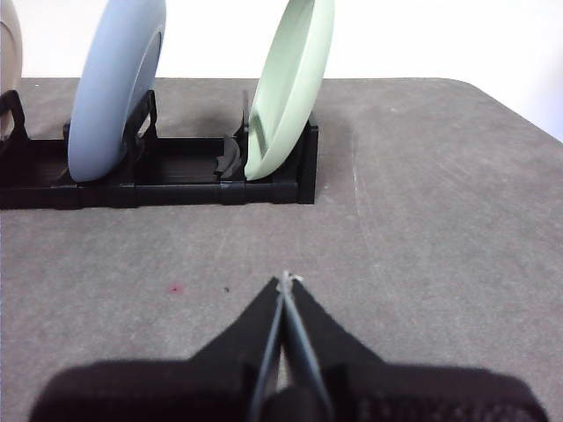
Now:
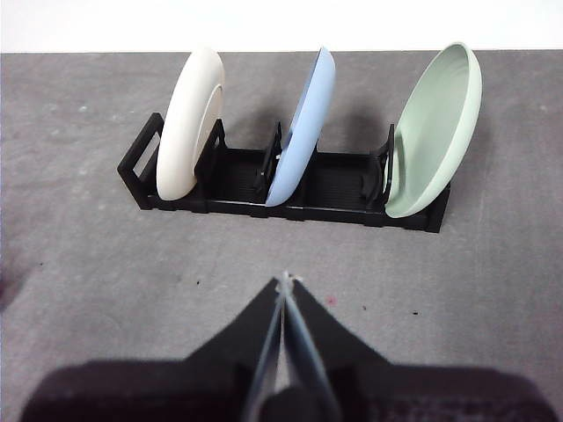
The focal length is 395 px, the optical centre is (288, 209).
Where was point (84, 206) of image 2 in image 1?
out of view
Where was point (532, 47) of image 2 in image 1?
[372, 76]
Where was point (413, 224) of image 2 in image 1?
[282, 196]
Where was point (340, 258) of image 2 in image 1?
[190, 240]
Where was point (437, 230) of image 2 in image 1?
[312, 201]
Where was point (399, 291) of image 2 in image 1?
[274, 264]
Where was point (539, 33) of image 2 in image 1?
[376, 62]
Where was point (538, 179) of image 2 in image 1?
[405, 155]
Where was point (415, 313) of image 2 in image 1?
hidden
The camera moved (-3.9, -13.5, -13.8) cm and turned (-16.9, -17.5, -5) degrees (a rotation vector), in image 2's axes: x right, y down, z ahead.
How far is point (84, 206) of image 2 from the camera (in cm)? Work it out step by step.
Match in image 1: out of view, so can't triangulate
Depth by eye ≈ 56.9 cm
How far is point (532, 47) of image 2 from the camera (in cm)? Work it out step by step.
Match in image 1: (372, 76)
Lens distortion: small
Corrected for the turn = (372, 76) rotated by (16.9, 17.5, 5) degrees = (564, -89)
Disparity in y = -89 - 47 = -136 px
Pixels from centre = -89 - 209 = -298 px
Depth = (focal length × move down - pixels from centre × move ahead) / disparity = (395 × (-13.5) - (-298) × (-13.8)) / (-136) = (-5332.5 - 4112.4) / (-136) = -9444.9 / (-136) = 69.4 cm
